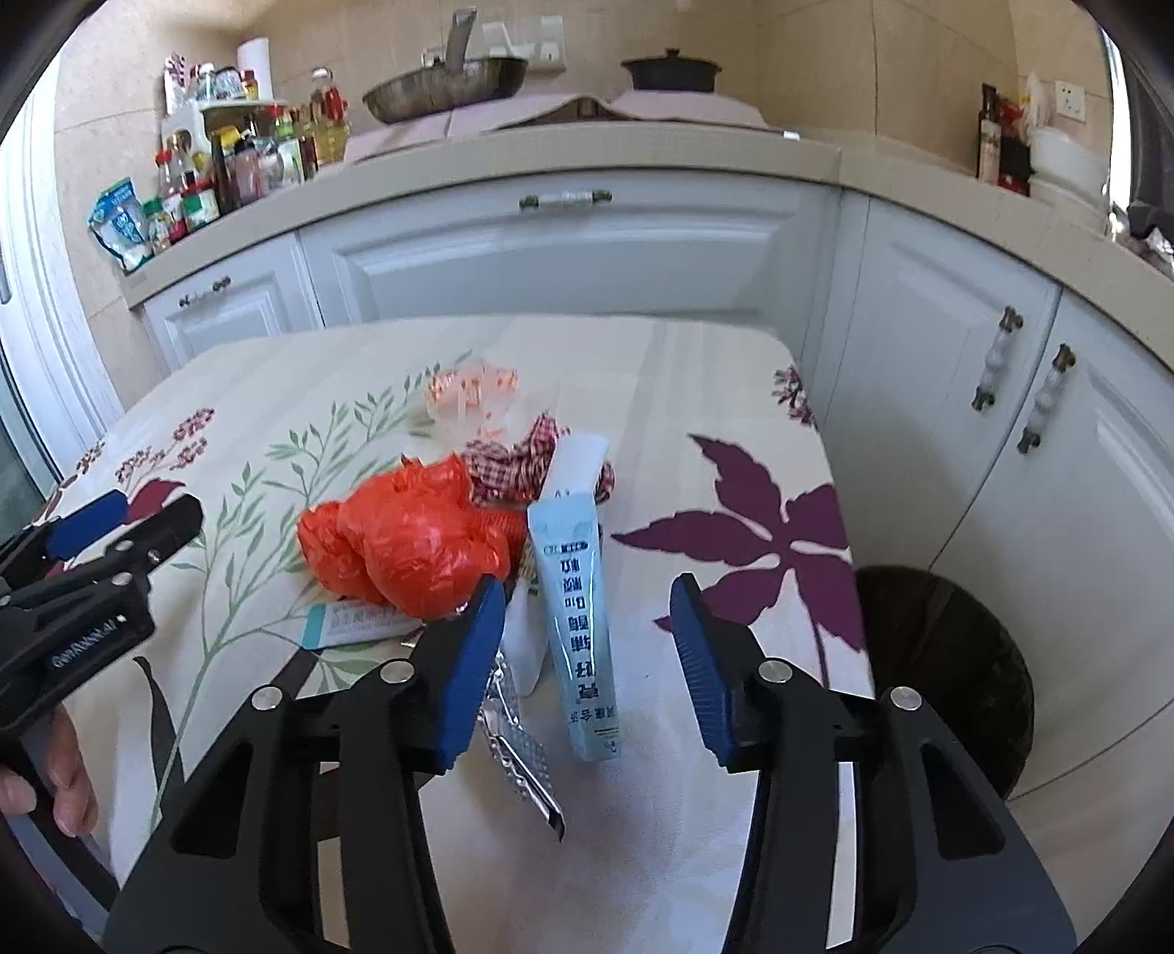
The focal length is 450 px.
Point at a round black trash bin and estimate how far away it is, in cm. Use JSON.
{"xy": [935, 641], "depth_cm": 34.8}
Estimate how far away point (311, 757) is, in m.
0.060
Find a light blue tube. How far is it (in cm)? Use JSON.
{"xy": [564, 525], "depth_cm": 15.1}
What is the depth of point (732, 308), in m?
0.654
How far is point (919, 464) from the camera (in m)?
0.484
